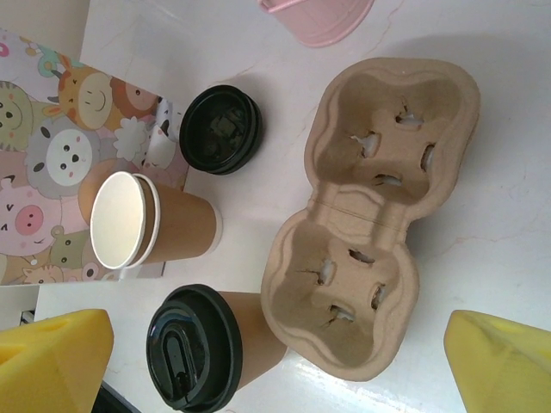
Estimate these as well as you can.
<question>Is the robot's tool lined up with the black lid seen at <194, 346>, allowing 2 in of error?</question>
<answer>no</answer>
<question>Robot, how far forward along the tool axis is the black lid seen at <194, 346> from your fingertips? Answer in inches. Digits only.</question>
<answer>3.5</answer>
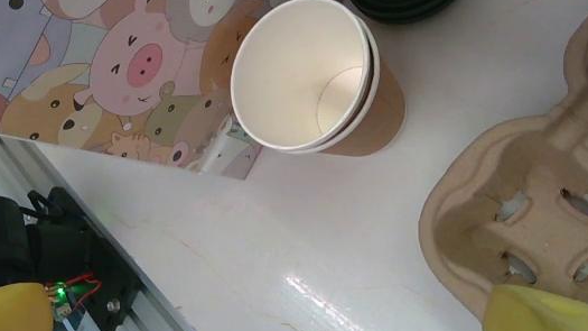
<question>Is the robot's tool lined up with the cup seen at <314, 90>, allowing 1.2 in of error?</question>
<answer>no</answer>
<question>Robot, how far forward along the tool axis is the cup seen at <314, 90> from your fingertips? Answer in inches. Digits only.</question>
<answer>9.4</answer>
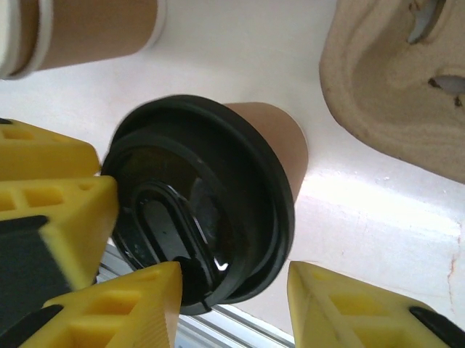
<question>Is the robot's tool lined up with the lid seen at <205, 197>, allowing 2 in of error?</question>
<answer>yes</answer>
<question>Robot, how far forward along the tool axis is the lid seen at <205, 197> from your fingertips? Answer in inches. Digits only.</question>
<answer>0.4</answer>
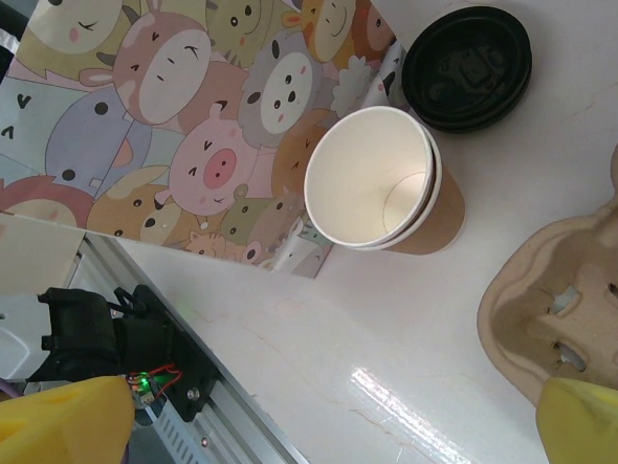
<question>Is the robot's tool lined up with the cup seen at <380, 189>, allowing 1.1 in of error?</question>
<answer>no</answer>
<question>Robot, how far forward along the tool axis is the cup seen at <380, 189> from your fingertips? Answer in inches. Digits only.</question>
<answer>9.6</answer>
